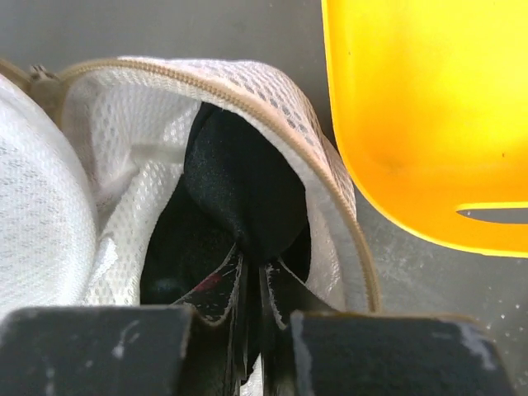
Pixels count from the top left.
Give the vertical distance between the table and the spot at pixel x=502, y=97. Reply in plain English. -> Its height is 0.0 cm.
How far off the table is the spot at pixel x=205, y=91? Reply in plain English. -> Its height is 14.7 cm.
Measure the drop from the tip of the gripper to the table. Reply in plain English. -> The tips are 9.4 cm up.
